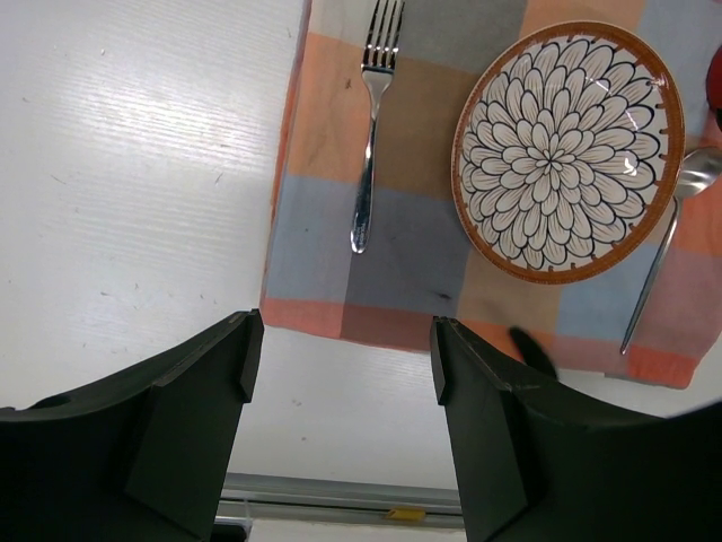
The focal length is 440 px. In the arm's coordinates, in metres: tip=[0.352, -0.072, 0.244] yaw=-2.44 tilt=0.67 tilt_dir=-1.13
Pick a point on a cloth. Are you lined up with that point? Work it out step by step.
Cloth: pixel (420, 270)
Where the gripper would land if it went straight down: (302, 231)
Gap right in the picture ≈ 0.102 m
Gap up in the picture ≈ -0.036 m
Picture right, in the arm's axes = (cos(yaw), sin(yaw)) = (cos(-2.44), sin(-2.44)) = (-0.764, -0.645)
Picture up, in the arm's axes = (-sin(yaw), cos(yaw)) = (0.645, -0.764)
Move = gap right · picture right + gap up · picture up = 0.102 · (-0.764, -0.645) + (-0.036) · (0.645, -0.764) = (-0.101, -0.038) m
New position = tip + move = (0.352, -0.072) + (-0.101, -0.038) = (0.251, -0.110) m
Distance to move = √((-0.101)² + (-0.038)²) = 0.108 m
Lined up (within 0.02 m)? 0.108 ≥ 0.02, so no
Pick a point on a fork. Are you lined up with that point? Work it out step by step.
Fork: pixel (381, 44)
Where the gripper would land if it went straight down: (302, 231)
Gap right in the picture ≈ 0.064 m
Gap up in the picture ≈ 0.144 m
Picture right, in the arm's axes = (cos(yaw), sin(yaw)) = (cos(-2.44), sin(-2.44)) = (-0.764, -0.645)
Picture up, in the arm's axes = (-sin(yaw), cos(yaw)) = (0.645, -0.764)
Move = gap right · picture right + gap up · picture up = 0.064 · (-0.764, -0.645) + 0.144 · (0.645, -0.764) = (0.044, -0.151) m
New position = tip + move = (0.352, -0.072) + (0.044, -0.151) = (0.396, -0.223) m
Distance to move = √(0.044² + (-0.151)²) = 0.157 m
Lined up (within 0.02 m)? 0.157 ≥ 0.02, so no
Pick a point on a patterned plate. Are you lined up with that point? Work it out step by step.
Patterned plate: pixel (570, 138)
Where the gripper would land if it went straight down: (302, 231)
Gap right in the picture ≈ 0.230 m
Gap up in the picture ≈ 0.078 m
Picture right, in the arm's axes = (cos(yaw), sin(yaw)) = (cos(-2.44), sin(-2.44)) = (-0.764, -0.645)
Picture up, in the arm's axes = (-sin(yaw), cos(yaw)) = (0.645, -0.764)
Move = gap right · picture right + gap up · picture up = 0.230 · (-0.764, -0.645) + 0.078 · (0.645, -0.764) = (-0.125, -0.208) m
New position = tip + move = (0.352, -0.072) + (-0.125, -0.208) = (0.227, -0.280) m
Distance to move = √((-0.125)² + (-0.208)²) = 0.243 m
Lined up (within 0.02 m)? 0.243 ≥ 0.02, so no
